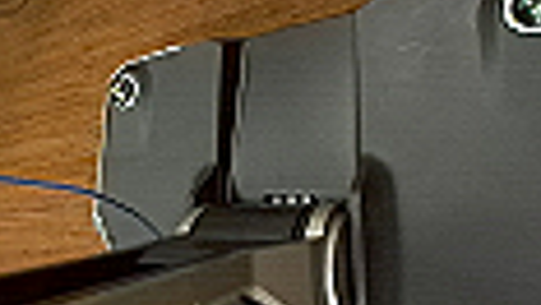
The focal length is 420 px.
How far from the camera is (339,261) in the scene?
384mm

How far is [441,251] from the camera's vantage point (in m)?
0.405

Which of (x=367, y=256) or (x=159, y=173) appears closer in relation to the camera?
(x=367, y=256)

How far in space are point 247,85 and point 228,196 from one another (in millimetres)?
162

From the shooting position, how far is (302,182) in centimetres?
52.1

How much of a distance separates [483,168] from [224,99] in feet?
1.093

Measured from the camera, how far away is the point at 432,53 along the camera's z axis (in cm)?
44.2

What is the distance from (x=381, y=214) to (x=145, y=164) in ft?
1.167

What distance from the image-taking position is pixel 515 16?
40.3 cm

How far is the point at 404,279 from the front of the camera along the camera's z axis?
0.411 m

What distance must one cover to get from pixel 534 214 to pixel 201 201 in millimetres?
368

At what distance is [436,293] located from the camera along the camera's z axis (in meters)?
0.400

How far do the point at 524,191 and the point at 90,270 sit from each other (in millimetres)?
377

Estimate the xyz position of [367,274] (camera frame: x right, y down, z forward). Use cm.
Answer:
(9.6, 12.2, 41.9)

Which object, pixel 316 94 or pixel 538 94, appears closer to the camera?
pixel 538 94

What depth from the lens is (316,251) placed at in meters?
0.369

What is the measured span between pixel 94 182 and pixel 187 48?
34.7 cm

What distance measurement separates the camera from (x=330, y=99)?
1.742ft

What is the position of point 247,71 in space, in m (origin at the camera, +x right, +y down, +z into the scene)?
(-0.034, -0.118, 0.609)

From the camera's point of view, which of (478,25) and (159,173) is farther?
(159,173)

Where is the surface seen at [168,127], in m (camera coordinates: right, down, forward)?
(-0.148, -0.037, 0.607)
